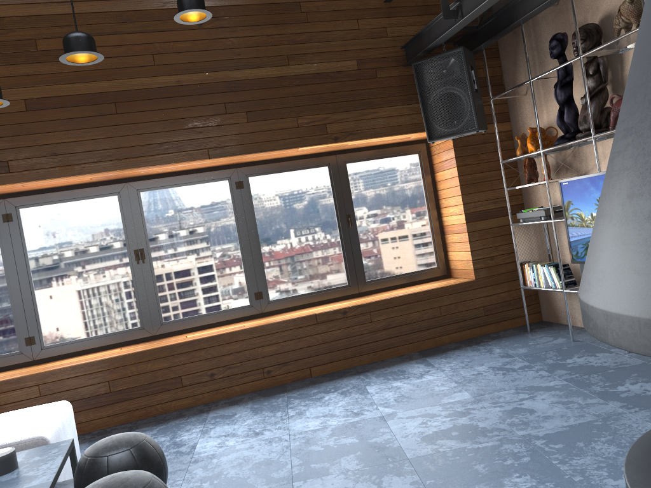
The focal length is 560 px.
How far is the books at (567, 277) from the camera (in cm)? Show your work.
Edges: (563, 264), (570, 288)
Real size ≈ 20.5 cm
Size in pixels = √((570 - 563)² + (288 - 264)²) = 25 px
Distance from the camera = focal length × real size / size in pixels = 560 × 20.5 / 25 = 459.2 cm
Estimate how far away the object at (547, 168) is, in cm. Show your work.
Edges: (544, 155), (550, 179)
Real size ≈ 21.3 cm
Size in pixels = √((550 - 544)² + (179 - 155)²) = 25 px
Distance from the camera = focal length × real size / size in pixels = 560 × 21.3 / 25 = 477.1 cm
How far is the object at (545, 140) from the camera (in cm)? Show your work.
Edges: (527, 138), (558, 138)
Real size ≈ 25.6 cm
Size in pixels = 558 - 527 = 31 px
Distance from the camera = focal length × real size / size in pixels = 560 × 25.6 / 31 = 462.5 cm
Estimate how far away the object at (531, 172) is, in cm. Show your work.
Edges: (527, 157), (532, 182)
Real size ≈ 22.0 cm
Size in pixels = √((532 - 527)² + (182 - 157)²) = 25 px
Distance from the camera = focal length × real size / size in pixels = 560 × 22.0 / 25 = 492.8 cm
